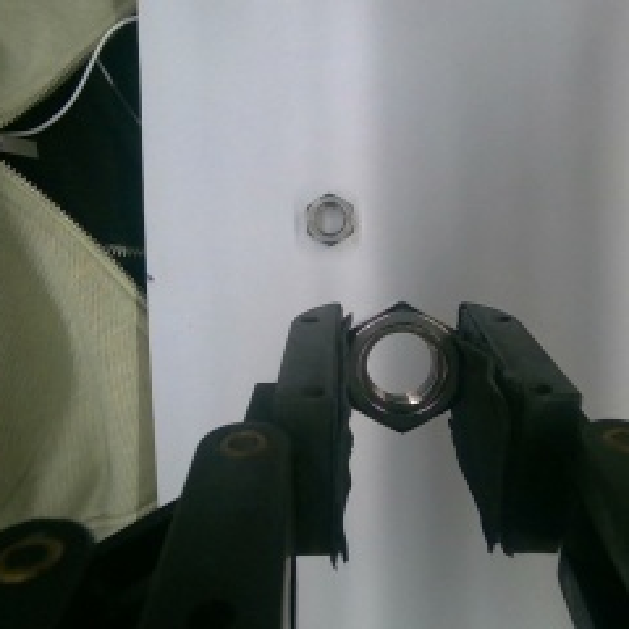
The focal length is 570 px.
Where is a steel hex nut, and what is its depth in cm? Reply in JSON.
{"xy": [328, 213], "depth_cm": 26.2}
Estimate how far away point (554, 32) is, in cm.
26.2
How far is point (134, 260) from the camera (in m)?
0.28
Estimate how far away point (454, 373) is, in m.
0.10
